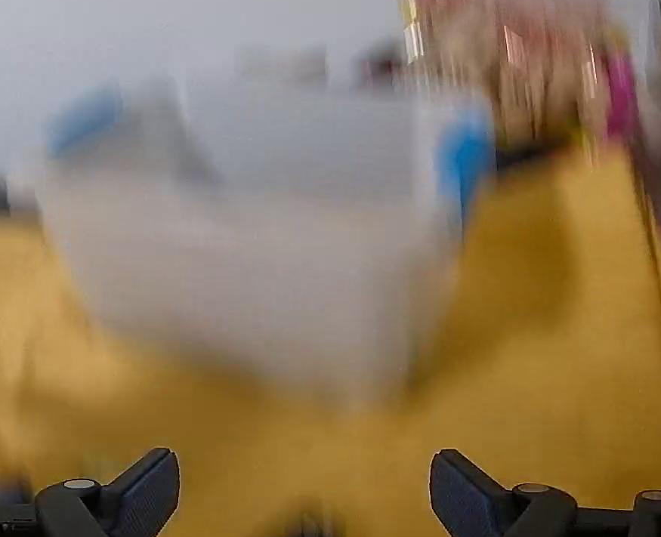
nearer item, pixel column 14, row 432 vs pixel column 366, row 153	Pixel column 14, row 432
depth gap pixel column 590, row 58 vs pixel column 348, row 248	7.9 in
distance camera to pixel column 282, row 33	26.5 in
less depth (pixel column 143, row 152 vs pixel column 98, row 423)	Pixel column 98, row 423
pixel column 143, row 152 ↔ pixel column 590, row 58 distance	15.2 in
